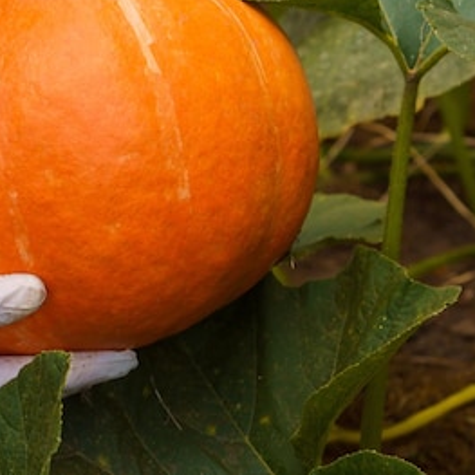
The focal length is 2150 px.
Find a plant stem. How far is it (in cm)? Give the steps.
Pixel: (391, 241)
Edge pixels: (369, 447), (412, 71)
Size in the image = sqrt((412 - 369)**2 + (447 - 71)**2) = 378 px
Actual size ~ 19.8 cm
Distance = focal length * actual size / size in the image = 2150 * 19.8 / 378 = 112.6 cm
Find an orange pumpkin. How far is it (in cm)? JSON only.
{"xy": [53, 147], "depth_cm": 104.7}
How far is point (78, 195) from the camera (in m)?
1.046
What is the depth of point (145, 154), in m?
1.051
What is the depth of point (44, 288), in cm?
106.1
